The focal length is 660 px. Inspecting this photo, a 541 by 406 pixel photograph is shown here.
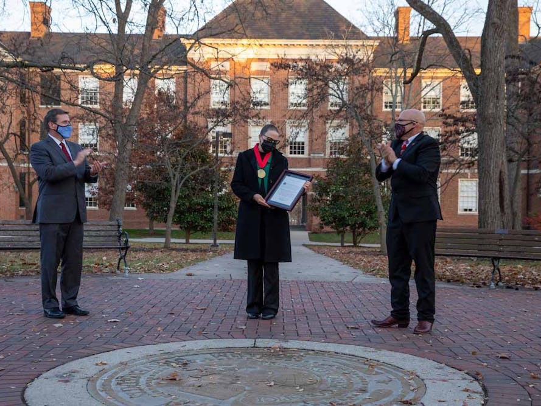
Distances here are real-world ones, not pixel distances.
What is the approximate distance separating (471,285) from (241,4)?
12.1 m

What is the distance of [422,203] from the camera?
20.0 ft

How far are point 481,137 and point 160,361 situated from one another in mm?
12030

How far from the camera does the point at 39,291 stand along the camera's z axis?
8834 mm

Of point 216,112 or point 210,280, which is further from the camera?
point 216,112

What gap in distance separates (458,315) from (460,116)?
1743 cm

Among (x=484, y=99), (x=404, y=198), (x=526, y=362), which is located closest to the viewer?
(x=526, y=362)

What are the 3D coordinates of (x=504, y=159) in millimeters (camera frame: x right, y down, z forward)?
(5427, -1015, 15198)

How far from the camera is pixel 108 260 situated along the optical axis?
15186mm

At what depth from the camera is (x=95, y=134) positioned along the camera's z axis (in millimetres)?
27622

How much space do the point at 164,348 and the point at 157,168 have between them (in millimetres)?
22224

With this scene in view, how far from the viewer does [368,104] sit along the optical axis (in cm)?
2169

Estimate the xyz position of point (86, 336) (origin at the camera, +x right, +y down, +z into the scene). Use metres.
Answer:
(-1.63, 1.18, 5.80)

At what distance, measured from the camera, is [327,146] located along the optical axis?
44.3m

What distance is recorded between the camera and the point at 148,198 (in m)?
29.2

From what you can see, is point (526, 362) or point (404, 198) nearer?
point (526, 362)

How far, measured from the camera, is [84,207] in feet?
22.7

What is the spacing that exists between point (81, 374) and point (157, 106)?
80.5 ft

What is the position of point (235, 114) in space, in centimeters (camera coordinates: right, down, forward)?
(-117, -297, 2209)

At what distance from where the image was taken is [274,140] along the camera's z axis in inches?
267

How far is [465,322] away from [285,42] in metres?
38.8

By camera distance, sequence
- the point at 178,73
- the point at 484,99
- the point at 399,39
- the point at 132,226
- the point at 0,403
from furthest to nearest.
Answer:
1. the point at 132,226
2. the point at 399,39
3. the point at 178,73
4. the point at 484,99
5. the point at 0,403

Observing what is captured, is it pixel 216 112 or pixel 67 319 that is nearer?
pixel 67 319
